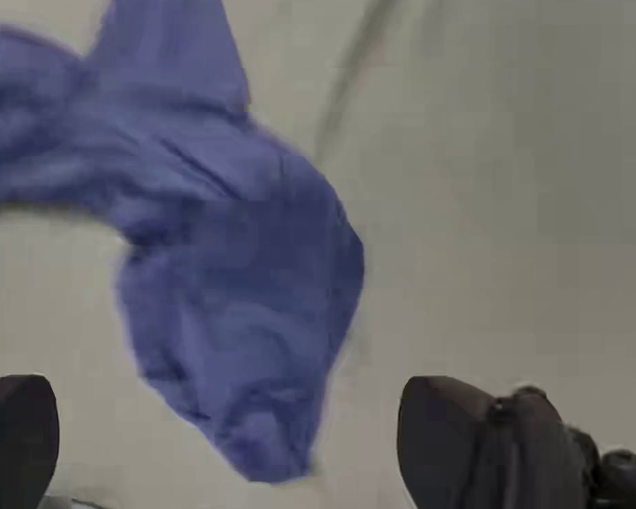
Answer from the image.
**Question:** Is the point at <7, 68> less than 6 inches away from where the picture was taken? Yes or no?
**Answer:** No

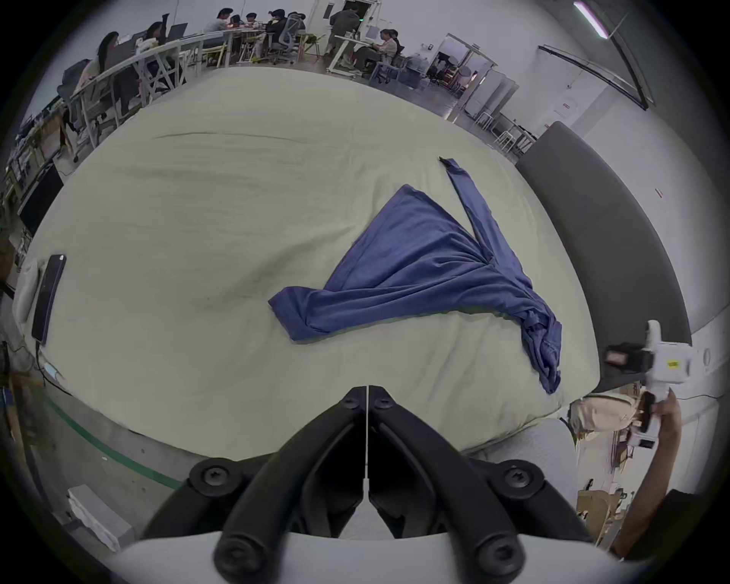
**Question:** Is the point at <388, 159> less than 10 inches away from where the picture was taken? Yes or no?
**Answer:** No

